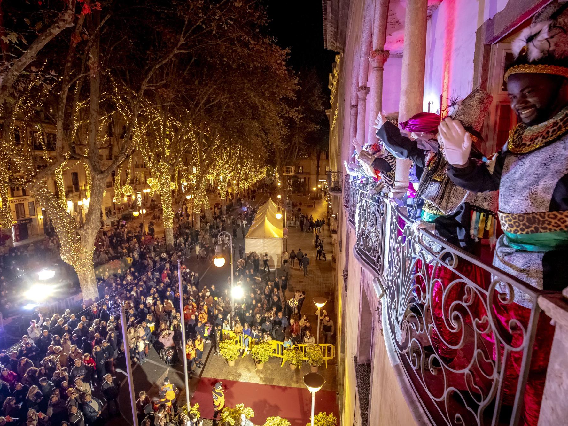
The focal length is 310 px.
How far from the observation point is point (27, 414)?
7613 millimetres

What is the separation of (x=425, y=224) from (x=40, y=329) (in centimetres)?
1392

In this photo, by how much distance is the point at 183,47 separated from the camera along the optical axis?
13.4m

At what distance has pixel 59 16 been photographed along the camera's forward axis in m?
7.23

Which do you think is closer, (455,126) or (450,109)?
(455,126)

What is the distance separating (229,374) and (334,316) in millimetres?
6217

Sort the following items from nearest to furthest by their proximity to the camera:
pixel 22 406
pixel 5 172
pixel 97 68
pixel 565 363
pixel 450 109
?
pixel 565 363, pixel 450 109, pixel 22 406, pixel 97 68, pixel 5 172

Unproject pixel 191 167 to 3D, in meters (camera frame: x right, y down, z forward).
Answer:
(-8.19, -4.00, 27.25)

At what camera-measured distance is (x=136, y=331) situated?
11.3 metres

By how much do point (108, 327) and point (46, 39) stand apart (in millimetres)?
9206

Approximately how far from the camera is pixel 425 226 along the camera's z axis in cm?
279

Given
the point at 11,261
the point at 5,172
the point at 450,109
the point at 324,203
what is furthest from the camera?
the point at 324,203

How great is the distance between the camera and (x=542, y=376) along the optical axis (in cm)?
206

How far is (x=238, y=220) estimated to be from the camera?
3504cm

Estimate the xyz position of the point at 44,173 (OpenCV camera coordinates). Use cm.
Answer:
(-904, -148, 1160)

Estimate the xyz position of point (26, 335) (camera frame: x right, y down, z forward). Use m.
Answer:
(-9.51, 4.52, 11.35)

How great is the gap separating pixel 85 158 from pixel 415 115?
541 inches

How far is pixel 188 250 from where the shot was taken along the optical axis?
23.6m

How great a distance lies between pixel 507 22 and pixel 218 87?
15830mm

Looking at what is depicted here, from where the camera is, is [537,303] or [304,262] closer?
[537,303]

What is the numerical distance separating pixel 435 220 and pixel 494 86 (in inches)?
133

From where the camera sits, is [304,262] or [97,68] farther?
[304,262]

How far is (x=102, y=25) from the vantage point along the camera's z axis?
12272mm
